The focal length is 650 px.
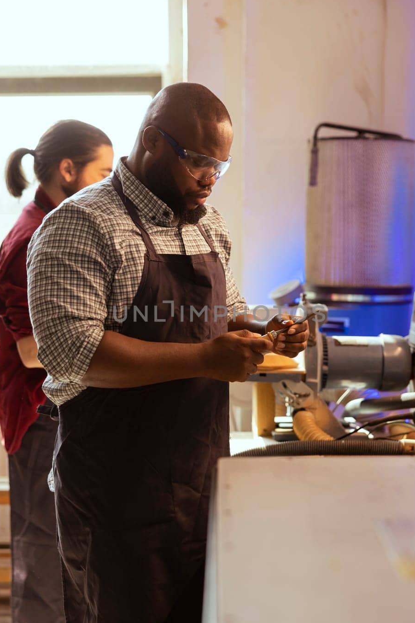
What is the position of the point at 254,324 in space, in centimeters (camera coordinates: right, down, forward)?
(12, 3, 163)

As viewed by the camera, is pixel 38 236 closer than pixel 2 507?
Yes

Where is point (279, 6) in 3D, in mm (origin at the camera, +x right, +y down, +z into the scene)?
(297, -1251, 2673)

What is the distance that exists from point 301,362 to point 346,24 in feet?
5.15

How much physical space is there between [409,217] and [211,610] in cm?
202

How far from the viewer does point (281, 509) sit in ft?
2.62

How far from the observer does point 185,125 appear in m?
1.31

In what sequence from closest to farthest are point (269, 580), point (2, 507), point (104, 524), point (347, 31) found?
point (269, 580), point (104, 524), point (347, 31), point (2, 507)

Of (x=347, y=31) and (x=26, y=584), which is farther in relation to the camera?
(x=347, y=31)

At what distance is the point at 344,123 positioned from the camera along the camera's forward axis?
8.99 ft

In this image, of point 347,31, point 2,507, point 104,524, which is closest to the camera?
point 104,524

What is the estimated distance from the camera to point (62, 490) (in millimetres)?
1315

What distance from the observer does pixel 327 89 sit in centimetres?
273

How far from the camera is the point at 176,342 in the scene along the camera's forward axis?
4.26 ft

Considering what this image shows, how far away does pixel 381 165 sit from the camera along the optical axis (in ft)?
7.88

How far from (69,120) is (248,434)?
1185 millimetres

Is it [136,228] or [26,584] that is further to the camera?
[26,584]

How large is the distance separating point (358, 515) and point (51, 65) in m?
2.98

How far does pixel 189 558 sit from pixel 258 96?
2035 millimetres

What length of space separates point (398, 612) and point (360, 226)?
1944 mm

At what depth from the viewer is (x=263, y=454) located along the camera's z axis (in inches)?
48.0

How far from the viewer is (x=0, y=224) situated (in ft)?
10.8

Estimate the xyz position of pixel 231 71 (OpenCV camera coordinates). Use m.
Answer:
(0.11, -1.04, 2.82)
